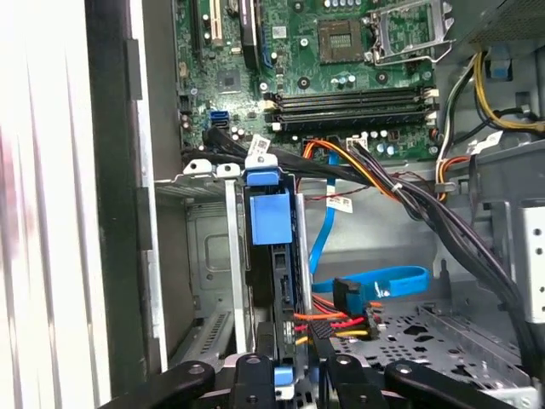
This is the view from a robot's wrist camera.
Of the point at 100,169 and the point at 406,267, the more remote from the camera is the point at 406,267.
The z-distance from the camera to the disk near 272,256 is 18.6 centimetres.
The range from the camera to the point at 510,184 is 23.1 centimetres.
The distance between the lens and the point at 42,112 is 34.4 centimetres.
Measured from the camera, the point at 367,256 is 34.0 centimetres away.
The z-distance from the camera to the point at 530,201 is 21.4 centimetres.
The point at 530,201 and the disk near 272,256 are 17.1 centimetres apart.
